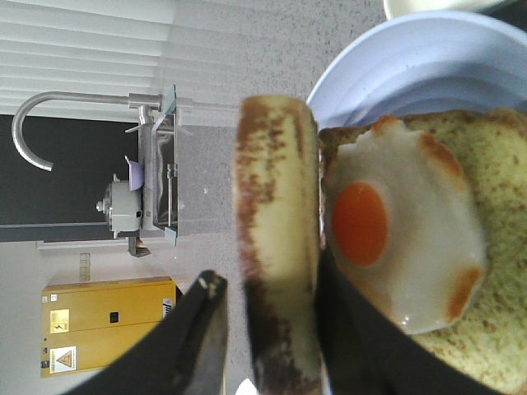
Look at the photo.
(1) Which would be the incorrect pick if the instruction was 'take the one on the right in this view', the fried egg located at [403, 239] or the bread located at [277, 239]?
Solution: the bread
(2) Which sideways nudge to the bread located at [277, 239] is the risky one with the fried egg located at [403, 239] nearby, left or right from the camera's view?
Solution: right
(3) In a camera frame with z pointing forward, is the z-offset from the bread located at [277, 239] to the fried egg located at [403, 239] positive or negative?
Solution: positive
